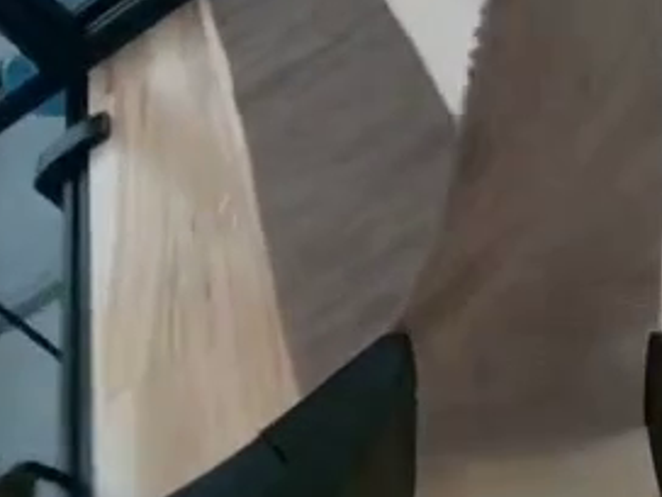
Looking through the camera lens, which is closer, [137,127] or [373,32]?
[373,32]

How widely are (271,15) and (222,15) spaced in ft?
0.18

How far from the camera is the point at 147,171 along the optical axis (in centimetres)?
47.1

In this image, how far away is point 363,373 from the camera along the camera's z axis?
8.9cm

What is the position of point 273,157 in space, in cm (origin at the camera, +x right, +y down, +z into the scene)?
(-2.7, -4.6, 40.7)

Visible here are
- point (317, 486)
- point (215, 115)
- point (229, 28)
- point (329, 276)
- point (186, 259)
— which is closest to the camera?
point (317, 486)

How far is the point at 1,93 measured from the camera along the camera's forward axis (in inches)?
24.73

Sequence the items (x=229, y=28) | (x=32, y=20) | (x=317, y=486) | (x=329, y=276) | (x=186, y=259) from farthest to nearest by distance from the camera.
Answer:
1. (x=32, y=20)
2. (x=229, y=28)
3. (x=186, y=259)
4. (x=329, y=276)
5. (x=317, y=486)

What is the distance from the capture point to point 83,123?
1.800ft

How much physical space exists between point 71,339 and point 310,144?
15.0 cm

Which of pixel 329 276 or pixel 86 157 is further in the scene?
pixel 86 157

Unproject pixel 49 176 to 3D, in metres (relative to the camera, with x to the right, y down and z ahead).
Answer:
(-0.174, -0.046, 0.534)

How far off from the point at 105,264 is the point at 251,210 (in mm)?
93

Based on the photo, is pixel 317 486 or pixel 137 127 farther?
pixel 137 127

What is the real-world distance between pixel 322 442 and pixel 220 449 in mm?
245

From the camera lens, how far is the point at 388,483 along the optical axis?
80 millimetres

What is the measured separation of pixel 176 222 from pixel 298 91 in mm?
94

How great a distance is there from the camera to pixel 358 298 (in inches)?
12.33

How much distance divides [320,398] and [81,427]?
0.30 m

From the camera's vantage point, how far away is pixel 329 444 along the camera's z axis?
7.2cm

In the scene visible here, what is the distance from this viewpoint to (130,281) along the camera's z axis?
41.1 centimetres

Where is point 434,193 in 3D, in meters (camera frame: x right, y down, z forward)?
(0.043, -0.023, 0.324)

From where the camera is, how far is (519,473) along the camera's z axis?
0.23 meters
